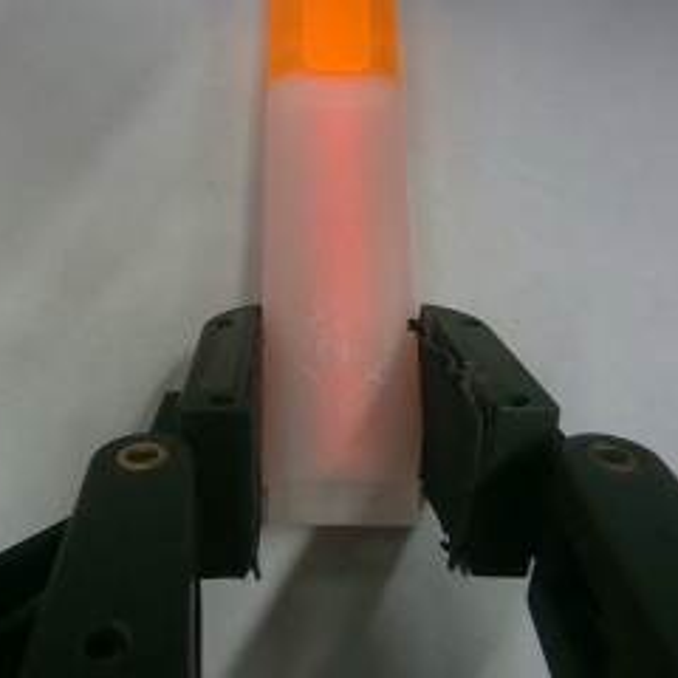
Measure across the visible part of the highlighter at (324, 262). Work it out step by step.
Actual span ≈ 2.2 cm
Edge pixels: (264, 262), (411, 262)
Span in pixels = 411 − 264 = 147 px
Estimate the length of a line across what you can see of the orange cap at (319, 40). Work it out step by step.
Actual span ≈ 2.1 cm
Edge pixels: (269, 40), (396, 40)
Span in pixels = 396 − 269 = 127 px
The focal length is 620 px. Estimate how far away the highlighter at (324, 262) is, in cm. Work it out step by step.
Distance from the camera = focal length × actual span / span in pixels = 620 × 2.2 / 147 = 9.3 cm
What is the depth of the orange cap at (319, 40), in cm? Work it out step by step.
Distance from the camera = focal length × actual span / span in pixels = 620 × 2.1 / 127 = 10.3 cm
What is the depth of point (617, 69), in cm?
13.3
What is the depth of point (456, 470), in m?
0.08
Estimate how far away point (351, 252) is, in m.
0.09
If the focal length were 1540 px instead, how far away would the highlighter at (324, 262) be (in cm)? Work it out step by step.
Distance from the camera = focal length × actual span / span in pixels = 1540 × 2.2 / 147 = 23.0 cm
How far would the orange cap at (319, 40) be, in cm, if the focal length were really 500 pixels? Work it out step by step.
Distance from the camera = focal length × actual span / span in pixels = 500 × 2.1 / 127 = 8.3 cm
